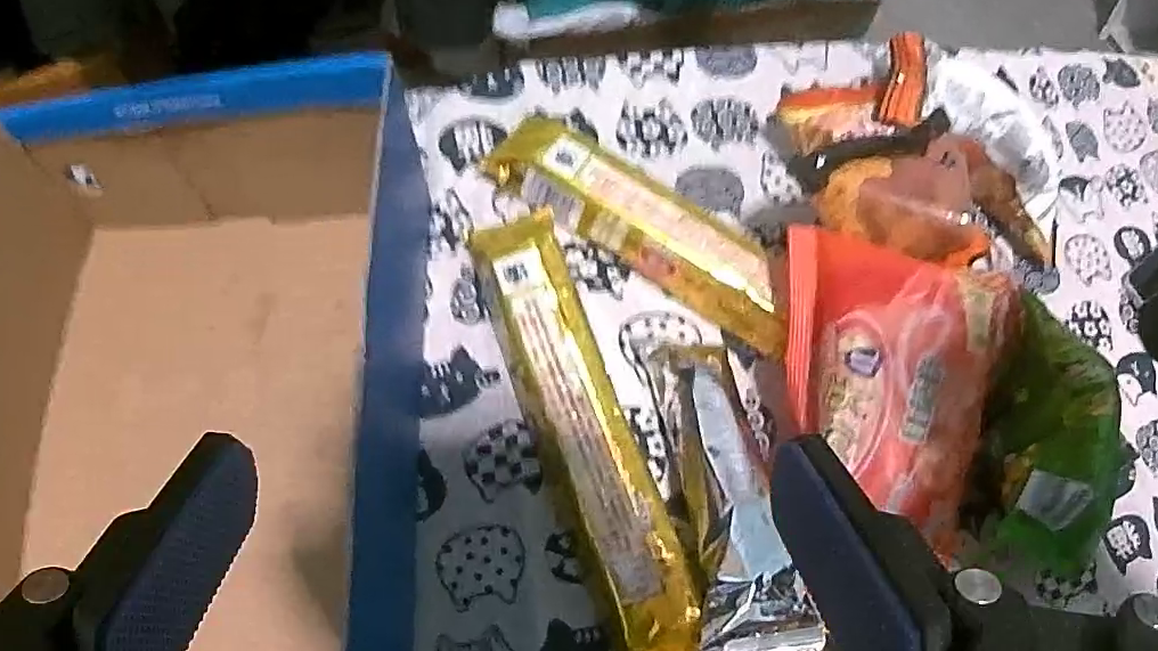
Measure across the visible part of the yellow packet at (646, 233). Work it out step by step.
True size ≈ 4.1 cm
Edges: (628, 263), (673, 192)
Size in pixels = sqrt((673 - 628)^2 + (263 - 192)^2) = 84 px
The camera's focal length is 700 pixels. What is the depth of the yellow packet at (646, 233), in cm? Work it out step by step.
Distance = focal length * true size / size in pixels = 700 * 4.1 / 84 = 34.2 cm
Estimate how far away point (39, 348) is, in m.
0.335
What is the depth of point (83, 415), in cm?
32.3
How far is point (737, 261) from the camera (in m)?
0.316
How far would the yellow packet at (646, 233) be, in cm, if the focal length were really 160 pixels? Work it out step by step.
Distance = focal length * true size / size in pixels = 160 * 4.1 / 84 = 7.8 cm
